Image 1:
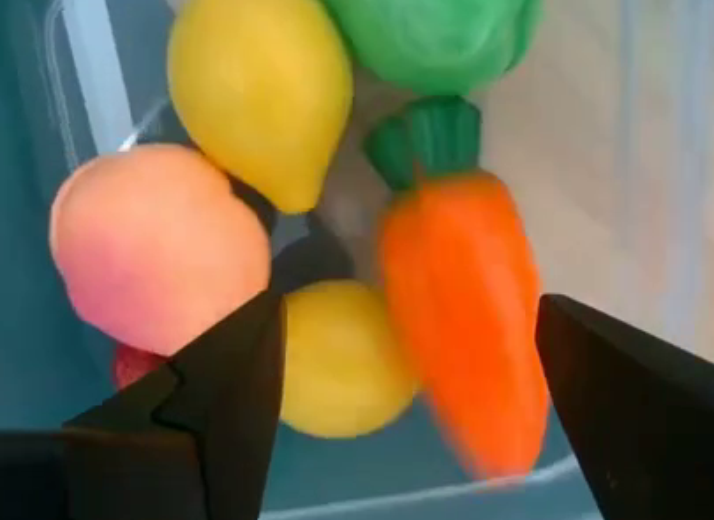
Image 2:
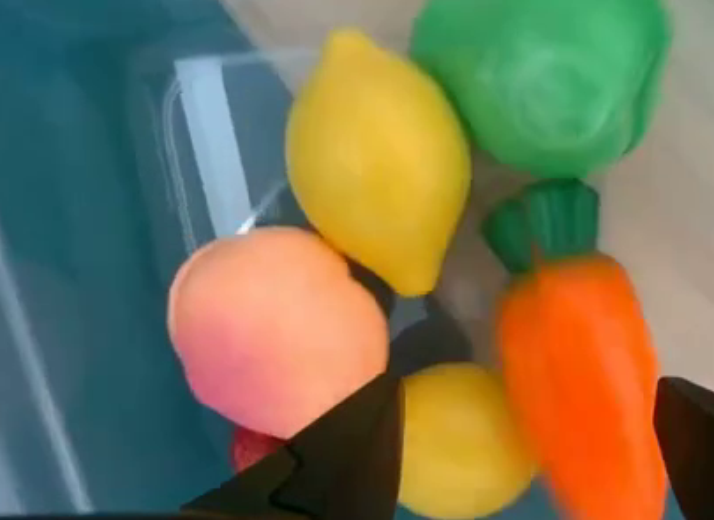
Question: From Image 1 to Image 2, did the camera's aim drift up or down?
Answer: Up

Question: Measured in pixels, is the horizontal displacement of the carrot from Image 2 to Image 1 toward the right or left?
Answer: Left

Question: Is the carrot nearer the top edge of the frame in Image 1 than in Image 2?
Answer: Yes

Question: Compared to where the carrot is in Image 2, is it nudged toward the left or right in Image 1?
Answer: Left

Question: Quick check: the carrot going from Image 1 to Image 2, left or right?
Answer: Right

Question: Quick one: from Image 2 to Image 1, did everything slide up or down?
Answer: Up

